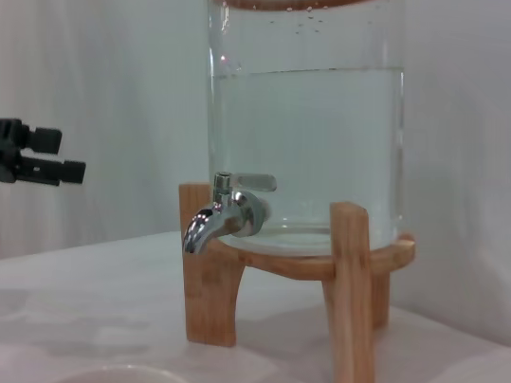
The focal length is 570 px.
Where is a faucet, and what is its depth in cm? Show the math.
Position in the image: (236, 213)
Opposite edges: (209, 203), (259, 230)
Size in pixels = sqrt((259 - 209)^2 + (230 - 203)^2) = 57 px
Physical size: about 4.1 cm
Distance = focal length * physical size / size in pixels = 570 * 4.1 / 57 = 41.0 cm
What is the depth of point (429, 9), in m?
0.529
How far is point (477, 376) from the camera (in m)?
0.444
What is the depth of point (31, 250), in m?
1.647
